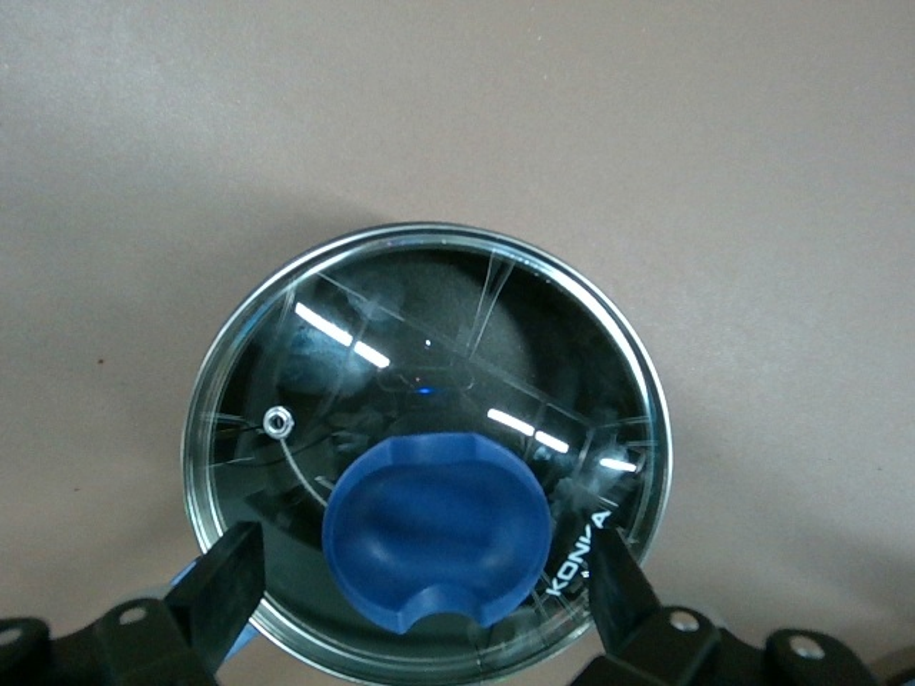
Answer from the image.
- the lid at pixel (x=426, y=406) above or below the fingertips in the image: above
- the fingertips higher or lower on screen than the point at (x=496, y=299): lower
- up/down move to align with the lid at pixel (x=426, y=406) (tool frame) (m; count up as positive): 0.034
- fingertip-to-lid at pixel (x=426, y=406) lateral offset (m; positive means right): -0.004
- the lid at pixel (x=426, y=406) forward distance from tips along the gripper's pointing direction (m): 0.062
